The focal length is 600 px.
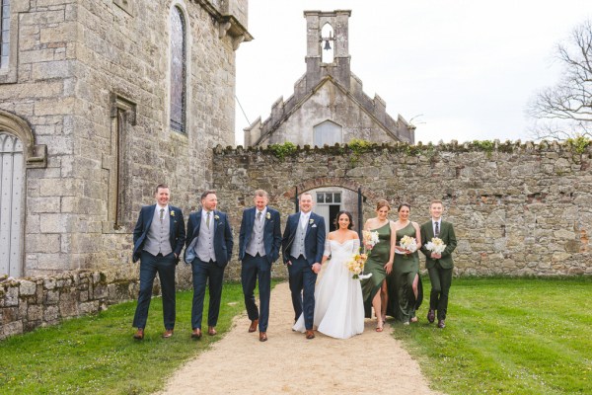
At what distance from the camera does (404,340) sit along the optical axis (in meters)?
7.47

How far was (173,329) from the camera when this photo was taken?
7785 millimetres

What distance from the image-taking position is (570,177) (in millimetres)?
13844

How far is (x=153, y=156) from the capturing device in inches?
472

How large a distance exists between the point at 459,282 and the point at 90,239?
8012 mm

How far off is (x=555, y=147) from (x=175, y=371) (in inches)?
437

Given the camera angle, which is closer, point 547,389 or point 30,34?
point 547,389

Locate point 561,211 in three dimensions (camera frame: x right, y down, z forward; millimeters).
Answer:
(6154, 331, 13844)

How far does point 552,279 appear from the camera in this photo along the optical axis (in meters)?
13.6

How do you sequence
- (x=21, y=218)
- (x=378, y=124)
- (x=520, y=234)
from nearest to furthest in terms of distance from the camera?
(x=21, y=218), (x=520, y=234), (x=378, y=124)

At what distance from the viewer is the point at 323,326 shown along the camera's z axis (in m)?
7.88

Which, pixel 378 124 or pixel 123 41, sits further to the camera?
pixel 378 124

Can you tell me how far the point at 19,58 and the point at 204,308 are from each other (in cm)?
496

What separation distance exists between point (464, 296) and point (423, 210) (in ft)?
11.6

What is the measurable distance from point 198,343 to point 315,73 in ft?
68.0

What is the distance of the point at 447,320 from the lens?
866 cm

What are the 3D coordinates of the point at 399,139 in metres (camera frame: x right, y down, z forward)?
(4.40, -2.46, 25.50)

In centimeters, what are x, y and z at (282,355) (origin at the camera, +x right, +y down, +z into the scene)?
(-15, 179, 680)

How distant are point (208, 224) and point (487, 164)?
8.63 metres

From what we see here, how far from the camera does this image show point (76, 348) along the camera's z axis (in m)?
7.01

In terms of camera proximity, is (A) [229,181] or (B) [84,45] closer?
(B) [84,45]

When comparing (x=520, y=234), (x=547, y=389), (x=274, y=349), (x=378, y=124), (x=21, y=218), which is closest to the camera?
(x=547, y=389)

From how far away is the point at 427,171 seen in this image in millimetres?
14273
